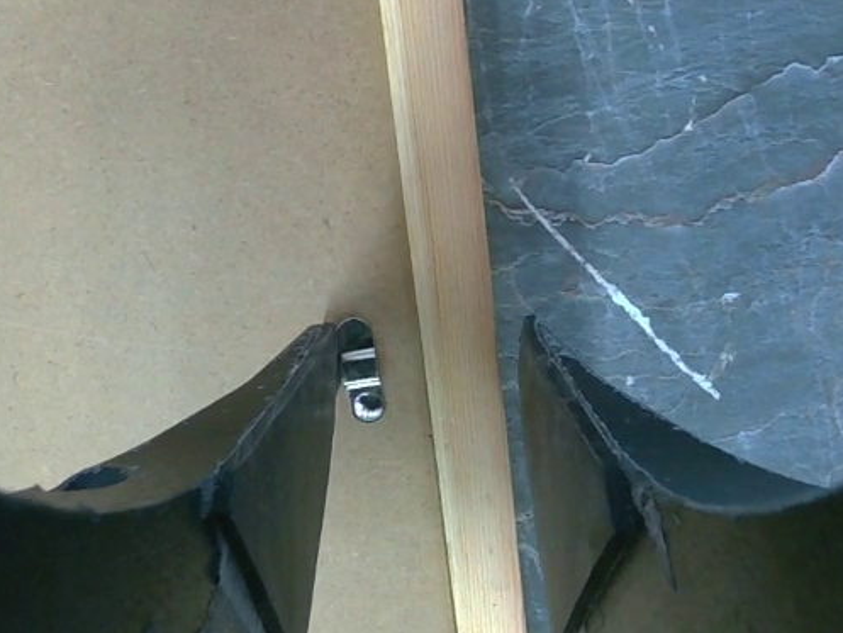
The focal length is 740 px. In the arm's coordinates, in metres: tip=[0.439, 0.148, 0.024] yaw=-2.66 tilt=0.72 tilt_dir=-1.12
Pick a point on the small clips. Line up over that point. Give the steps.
Small clips: at (360, 377)
Going straight down, the gripper lands at: (427, 338)
Offset right in the picture: about -0.015 m
Offset up in the picture: about -0.011 m
Picture right, in the arm's axes = (cos(yaw), sin(yaw)) = (cos(-2.66), sin(-2.66)) = (-0.886, -0.463)
Picture up, in the arm's axes = (-sin(yaw), cos(yaw)) = (0.463, -0.886)
Move = offset right * picture right + offset up * picture up = -0.015 * (-0.886, -0.463) + (-0.011) * (0.463, -0.886) = (0.008, 0.017) m
Target = tip + move = (0.439, 0.148) + (0.008, 0.017) = (0.447, 0.165) m
Length of the move = sqrt(0.008^2 + 0.017^2) = 0.019 m
Lined up before the move (within 0.02 m)? 0.019 < 0.02, so yes
